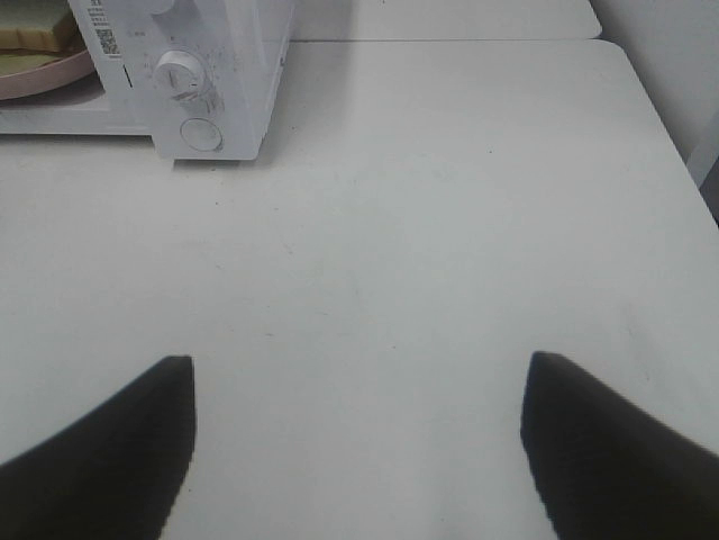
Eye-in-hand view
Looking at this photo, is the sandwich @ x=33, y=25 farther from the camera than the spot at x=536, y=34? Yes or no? no
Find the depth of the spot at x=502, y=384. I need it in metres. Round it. 0.38 metres
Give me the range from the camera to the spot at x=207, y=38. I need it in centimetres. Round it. 43 centimetres
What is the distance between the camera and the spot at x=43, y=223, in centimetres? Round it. 50 centimetres
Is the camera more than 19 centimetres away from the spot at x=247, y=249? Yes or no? yes
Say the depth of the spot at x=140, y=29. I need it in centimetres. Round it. 43 centimetres
